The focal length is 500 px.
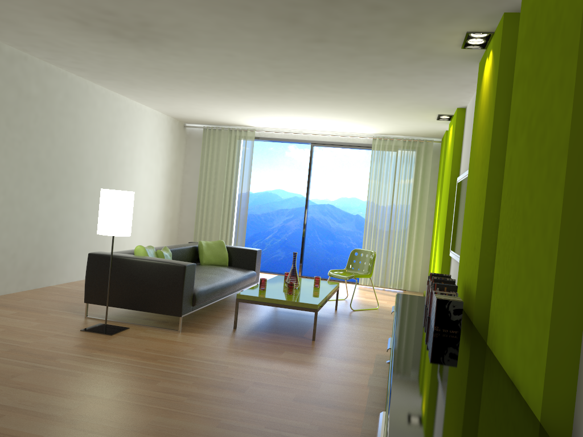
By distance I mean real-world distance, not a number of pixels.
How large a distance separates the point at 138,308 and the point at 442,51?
11.5ft

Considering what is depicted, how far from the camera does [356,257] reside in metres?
7.02

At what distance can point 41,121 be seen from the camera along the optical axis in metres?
5.80

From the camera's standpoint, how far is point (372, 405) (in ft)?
10.7

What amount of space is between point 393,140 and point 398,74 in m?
3.73

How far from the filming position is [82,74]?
6.22m

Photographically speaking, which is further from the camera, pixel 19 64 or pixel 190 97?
pixel 190 97

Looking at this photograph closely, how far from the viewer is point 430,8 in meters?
3.36

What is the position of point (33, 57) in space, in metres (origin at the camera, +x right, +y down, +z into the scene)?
(-2.85, -1.78, 5.58)

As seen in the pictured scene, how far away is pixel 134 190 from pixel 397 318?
5723 mm

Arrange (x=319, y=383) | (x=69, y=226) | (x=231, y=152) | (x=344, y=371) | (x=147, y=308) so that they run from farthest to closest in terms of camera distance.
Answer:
(x=231, y=152) → (x=69, y=226) → (x=147, y=308) → (x=344, y=371) → (x=319, y=383)

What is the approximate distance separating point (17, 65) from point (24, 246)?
197 cm

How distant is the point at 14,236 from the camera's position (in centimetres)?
556

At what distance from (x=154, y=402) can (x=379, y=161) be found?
648cm

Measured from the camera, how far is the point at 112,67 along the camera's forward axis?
5.77m

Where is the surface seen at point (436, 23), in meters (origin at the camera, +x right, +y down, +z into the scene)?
(1.03, -1.39, 3.59)

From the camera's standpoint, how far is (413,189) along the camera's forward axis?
8.54 metres

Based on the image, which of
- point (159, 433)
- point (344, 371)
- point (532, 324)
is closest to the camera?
point (532, 324)

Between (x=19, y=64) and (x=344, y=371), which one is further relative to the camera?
(x=19, y=64)

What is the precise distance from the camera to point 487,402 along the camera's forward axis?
1.86m

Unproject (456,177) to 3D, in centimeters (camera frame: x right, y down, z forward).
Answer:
(201, -50, 614)

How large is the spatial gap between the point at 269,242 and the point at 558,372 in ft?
44.8

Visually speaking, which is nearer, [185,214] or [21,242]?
[21,242]
